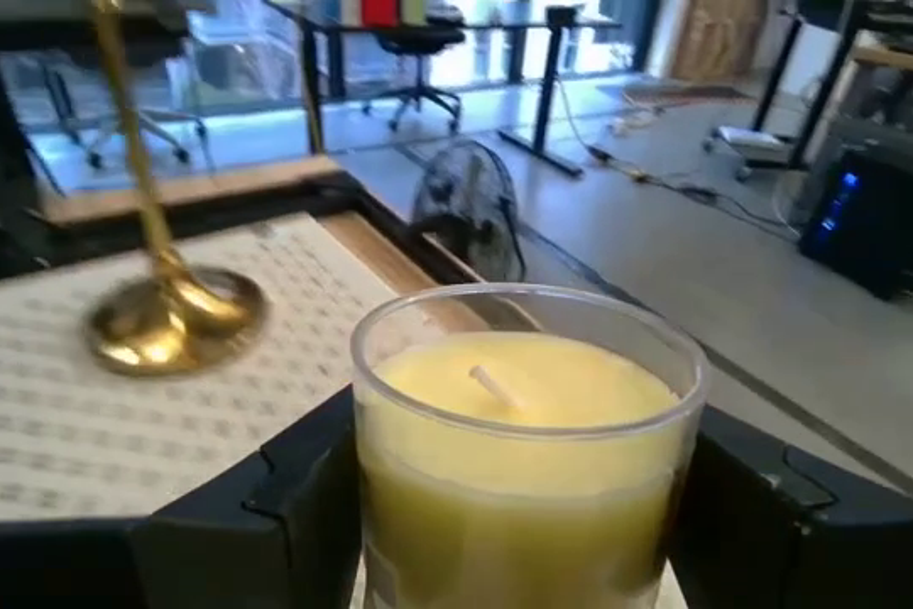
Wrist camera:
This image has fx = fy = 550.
Say right or left: where are the gripper jaws relative to the brass candlestick at (181, 318) in the photo? -> right
Would a person carrying the yellow candle jar at (530, 383) over to the brass candlestick at (181, 318) have to move it toward the right or the left side of the photo? -> left
What is the depth of the brass candlestick at (181, 318) relative to the yellow candle jar at (530, 383), as seen from the camera: closer or farther? -> farther
